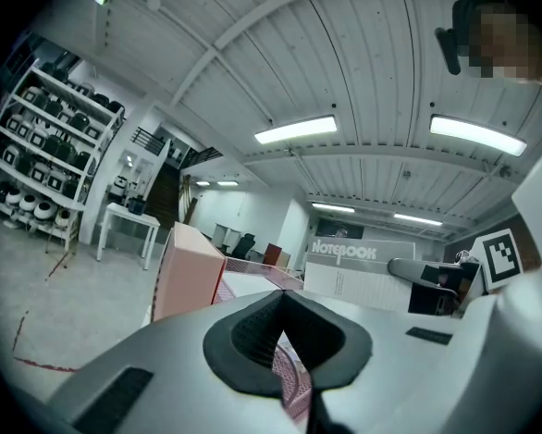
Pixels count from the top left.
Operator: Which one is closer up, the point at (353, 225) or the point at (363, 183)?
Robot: the point at (363, 183)
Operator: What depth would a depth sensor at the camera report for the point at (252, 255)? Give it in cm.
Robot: 335 centimetres
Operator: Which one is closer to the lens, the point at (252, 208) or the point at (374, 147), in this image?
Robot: the point at (374, 147)
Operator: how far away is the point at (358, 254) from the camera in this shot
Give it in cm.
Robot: 20 centimetres
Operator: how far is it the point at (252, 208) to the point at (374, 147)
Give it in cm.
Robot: 351 centimetres
